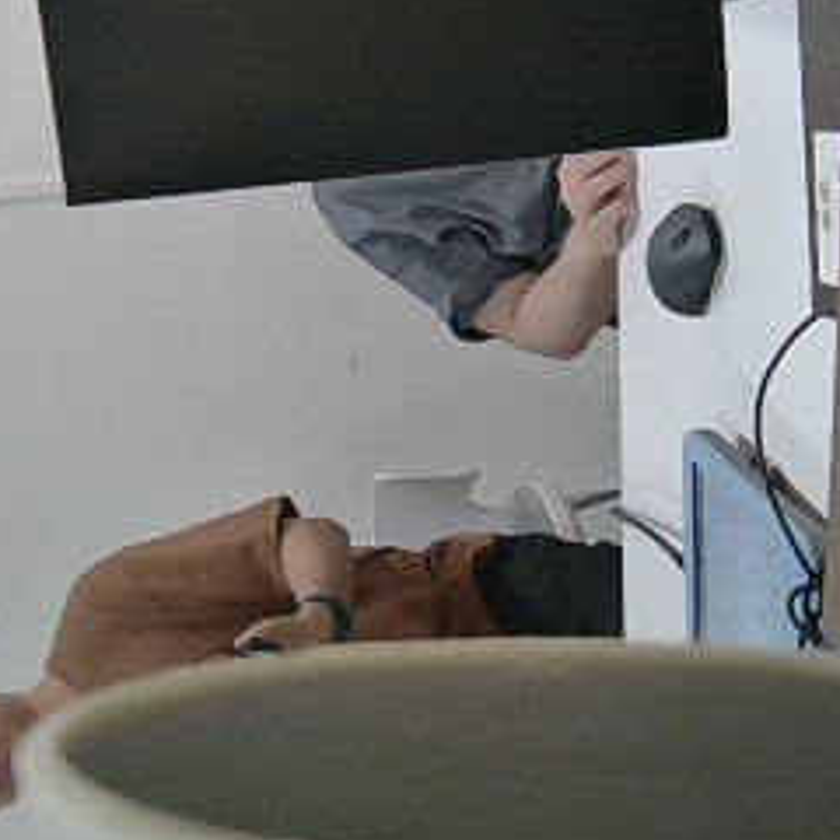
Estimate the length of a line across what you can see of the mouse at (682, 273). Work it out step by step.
Real span: about 8.4 cm
Endpoints: (682, 204), (682, 313)
Span in the image = 313 - 204 = 109 px
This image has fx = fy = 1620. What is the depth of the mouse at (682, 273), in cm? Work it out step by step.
Depth = focal length * real span / span in the image = 1620 * 8.4 / 109 = 124.8 cm
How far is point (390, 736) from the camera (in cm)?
16.0
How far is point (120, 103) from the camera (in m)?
0.72
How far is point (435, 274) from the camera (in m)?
1.74
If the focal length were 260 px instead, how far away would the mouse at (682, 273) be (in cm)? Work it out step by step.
Depth = focal length * real span / span in the image = 260 * 8.4 / 109 = 20.0 cm
